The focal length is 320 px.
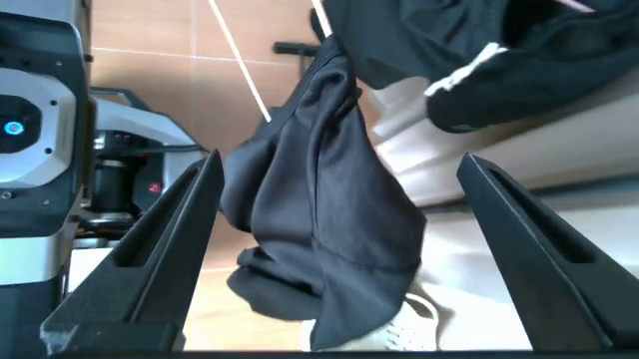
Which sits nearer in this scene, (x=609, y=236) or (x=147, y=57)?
(x=609, y=236)

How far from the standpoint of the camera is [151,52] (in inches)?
47.56

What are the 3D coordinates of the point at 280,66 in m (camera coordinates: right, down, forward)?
(-0.147, -0.465, 1.322)

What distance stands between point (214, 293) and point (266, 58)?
92.5 cm

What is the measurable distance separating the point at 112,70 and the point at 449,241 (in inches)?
52.31

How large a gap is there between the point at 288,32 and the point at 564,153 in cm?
108.6

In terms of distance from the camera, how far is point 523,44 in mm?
432

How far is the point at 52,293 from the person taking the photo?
37.5cm

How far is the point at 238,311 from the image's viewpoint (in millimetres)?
1159

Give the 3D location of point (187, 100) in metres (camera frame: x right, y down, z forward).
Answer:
(-0.484, -0.301, 1.216)

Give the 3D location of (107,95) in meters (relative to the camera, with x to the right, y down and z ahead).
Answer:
(-0.630, -0.257, 0.972)

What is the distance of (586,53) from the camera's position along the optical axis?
46.8 centimetres

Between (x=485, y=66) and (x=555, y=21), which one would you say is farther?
(x=485, y=66)

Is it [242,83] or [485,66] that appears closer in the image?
[485,66]

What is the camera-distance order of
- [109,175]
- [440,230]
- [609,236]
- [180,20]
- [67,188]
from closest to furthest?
[67,188] < [609,236] < [109,175] < [440,230] < [180,20]

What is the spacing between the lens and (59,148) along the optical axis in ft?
1.247

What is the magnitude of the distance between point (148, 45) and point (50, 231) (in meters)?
1.056

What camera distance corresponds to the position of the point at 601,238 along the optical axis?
0.612 meters

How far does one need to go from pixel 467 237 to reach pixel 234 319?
83.4 centimetres

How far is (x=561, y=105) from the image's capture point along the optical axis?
586mm

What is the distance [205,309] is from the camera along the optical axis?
113.2cm

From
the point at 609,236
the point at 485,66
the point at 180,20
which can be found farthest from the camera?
the point at 180,20

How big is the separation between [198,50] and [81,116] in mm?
956
